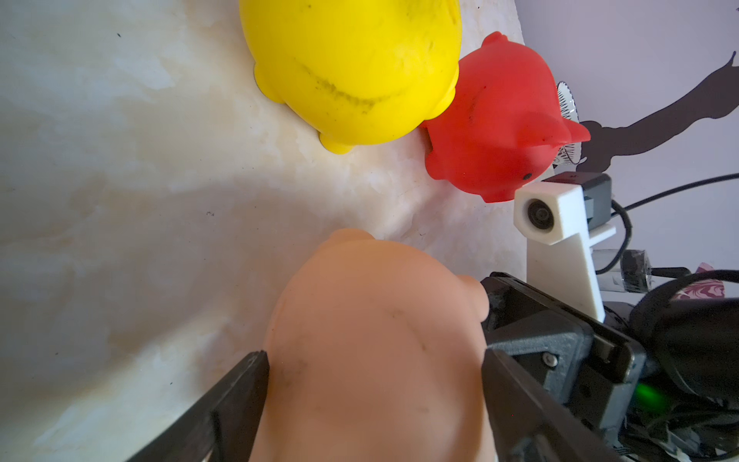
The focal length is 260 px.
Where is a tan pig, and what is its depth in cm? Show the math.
Pixel: (372, 319)
Endpoints: (265, 345), (485, 345)
Apparent span = 485 - 265 = 220 px
Actual span: about 8.4 cm
Distance from the camera = focal length * actual span / apparent span = 260 * 8.4 / 220 = 9.9 cm
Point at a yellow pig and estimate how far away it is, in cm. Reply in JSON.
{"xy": [352, 67], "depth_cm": 10.8}
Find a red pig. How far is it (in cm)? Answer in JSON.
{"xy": [492, 119], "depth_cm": 18.7}
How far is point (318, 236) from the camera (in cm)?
17.3
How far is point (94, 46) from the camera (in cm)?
11.3
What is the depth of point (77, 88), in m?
0.11
